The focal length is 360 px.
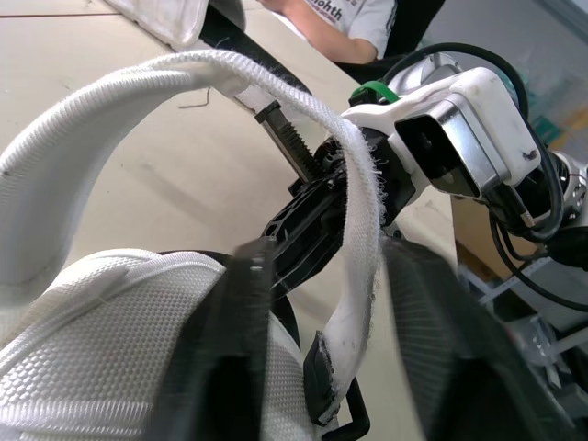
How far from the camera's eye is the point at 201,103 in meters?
0.30

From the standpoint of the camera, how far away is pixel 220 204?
231 millimetres

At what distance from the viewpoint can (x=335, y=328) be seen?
9.5 centimetres

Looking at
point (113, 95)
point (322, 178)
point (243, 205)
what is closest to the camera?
point (113, 95)

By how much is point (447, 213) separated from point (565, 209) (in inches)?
6.71

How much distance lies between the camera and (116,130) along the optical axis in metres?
0.07

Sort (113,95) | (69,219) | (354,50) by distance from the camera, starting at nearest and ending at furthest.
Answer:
1. (113,95)
2. (69,219)
3. (354,50)

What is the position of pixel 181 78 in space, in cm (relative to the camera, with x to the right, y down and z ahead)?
(-2.1, -2.6, 6.7)

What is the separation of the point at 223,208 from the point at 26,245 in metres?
0.15

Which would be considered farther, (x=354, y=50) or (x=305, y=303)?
(x=354, y=50)

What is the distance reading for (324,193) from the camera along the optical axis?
0.568 ft

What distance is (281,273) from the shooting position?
14.9cm

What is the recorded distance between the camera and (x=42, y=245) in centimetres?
8.6

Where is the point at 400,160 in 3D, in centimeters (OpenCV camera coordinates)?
(5.3, -3.0, 18.1)

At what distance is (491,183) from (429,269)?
8.2 cm

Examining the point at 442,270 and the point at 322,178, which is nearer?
the point at 442,270

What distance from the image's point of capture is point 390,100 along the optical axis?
19.7cm

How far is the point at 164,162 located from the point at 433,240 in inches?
10.69

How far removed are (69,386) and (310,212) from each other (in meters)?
0.11

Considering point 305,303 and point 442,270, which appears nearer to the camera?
point 442,270

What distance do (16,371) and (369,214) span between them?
8.4 cm

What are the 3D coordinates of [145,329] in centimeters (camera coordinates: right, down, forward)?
(-4.0, 2.9, 9.6)

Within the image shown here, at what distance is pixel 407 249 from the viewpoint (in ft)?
0.26
